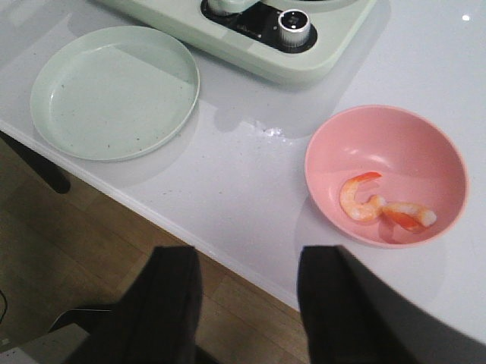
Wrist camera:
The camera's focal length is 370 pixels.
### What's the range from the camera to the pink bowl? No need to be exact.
37 cm

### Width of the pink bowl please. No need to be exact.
13 cm

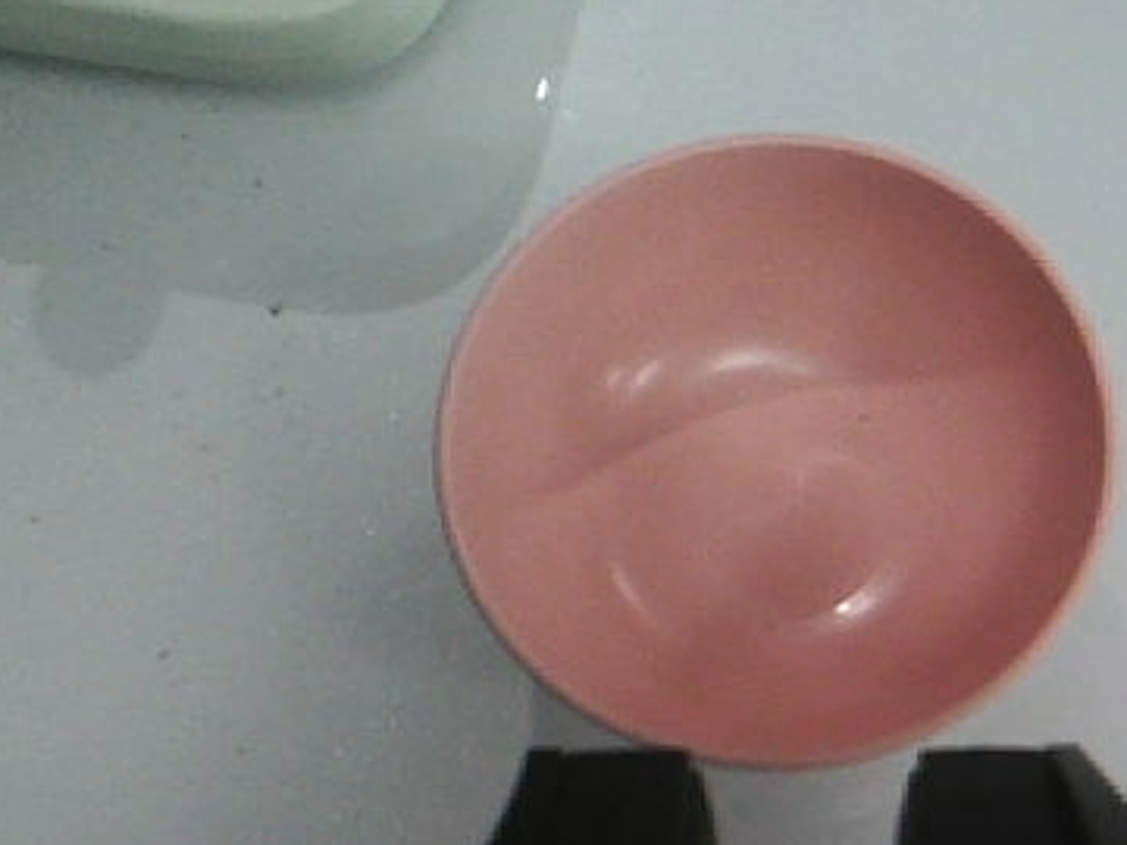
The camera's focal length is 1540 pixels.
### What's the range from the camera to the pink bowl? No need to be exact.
36 cm

